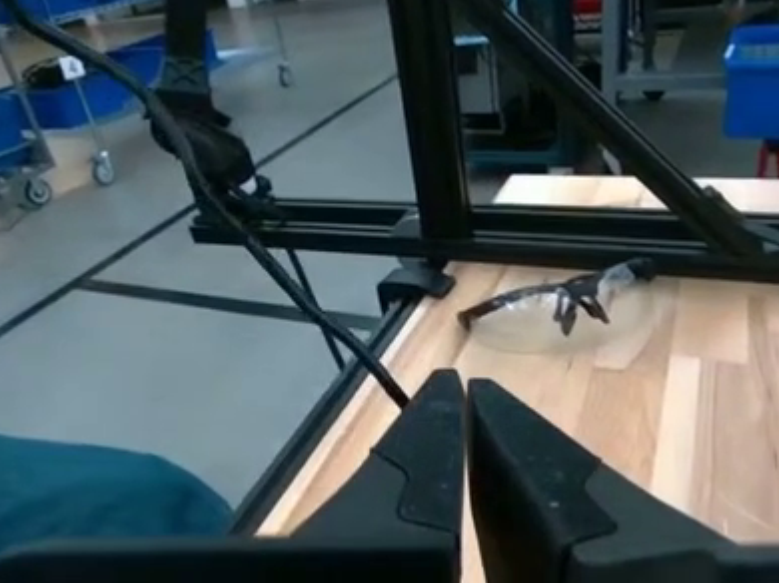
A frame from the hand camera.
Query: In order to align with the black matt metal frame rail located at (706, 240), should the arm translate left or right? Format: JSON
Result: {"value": "right"}
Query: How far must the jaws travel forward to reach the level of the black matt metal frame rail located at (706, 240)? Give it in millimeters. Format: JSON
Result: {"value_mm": 346}
